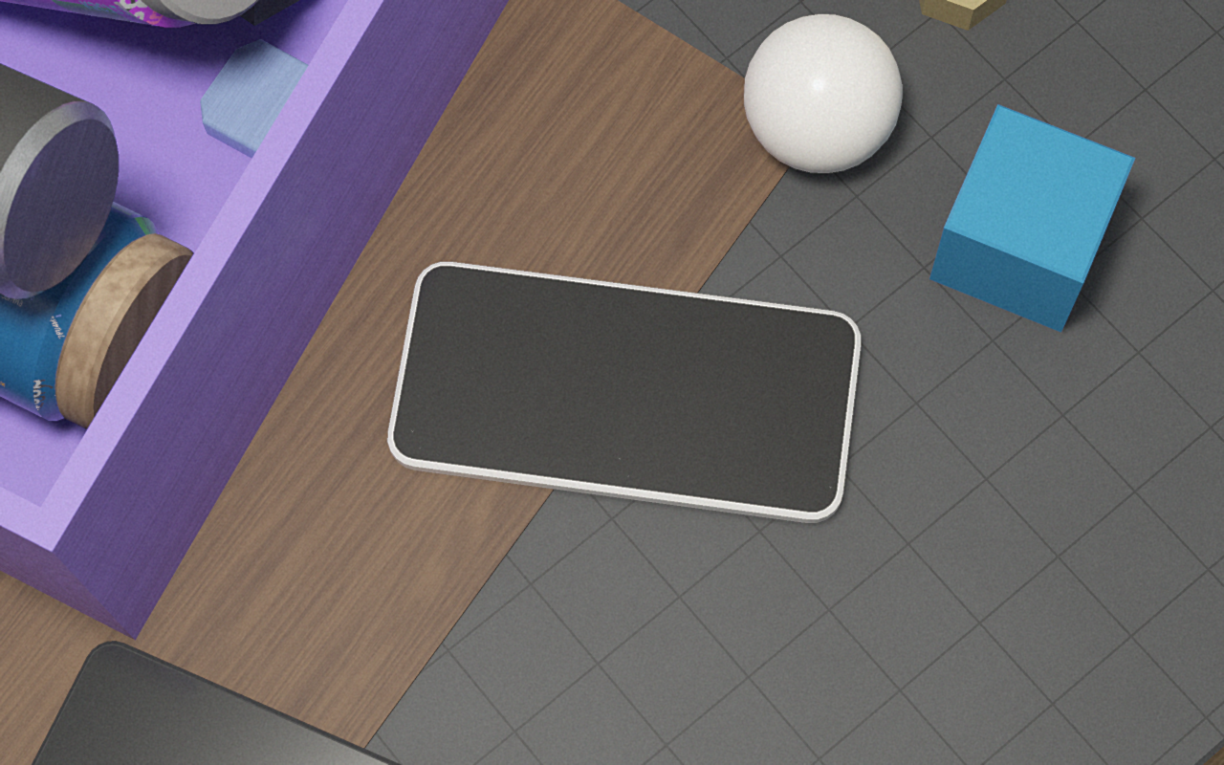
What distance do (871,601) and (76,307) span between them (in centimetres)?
28.8

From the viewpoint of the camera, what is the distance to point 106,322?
0.793 metres

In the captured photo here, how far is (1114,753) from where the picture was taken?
2.684ft

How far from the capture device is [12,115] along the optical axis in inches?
28.77

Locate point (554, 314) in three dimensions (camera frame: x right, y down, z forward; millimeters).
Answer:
(-21, -24, 863)

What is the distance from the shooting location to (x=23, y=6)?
0.913 meters

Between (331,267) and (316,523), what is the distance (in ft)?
0.298

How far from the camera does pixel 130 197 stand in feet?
2.910

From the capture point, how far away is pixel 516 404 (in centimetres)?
85.2

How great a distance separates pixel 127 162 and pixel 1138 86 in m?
0.376

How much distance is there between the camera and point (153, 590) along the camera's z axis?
830 mm

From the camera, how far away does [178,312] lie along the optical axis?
29.39 inches

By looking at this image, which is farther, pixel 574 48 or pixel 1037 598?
pixel 574 48

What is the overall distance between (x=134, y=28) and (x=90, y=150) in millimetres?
168

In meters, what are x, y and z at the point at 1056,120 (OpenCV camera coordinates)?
(0.165, -0.097, 0.894)

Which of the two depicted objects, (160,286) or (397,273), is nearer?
(160,286)
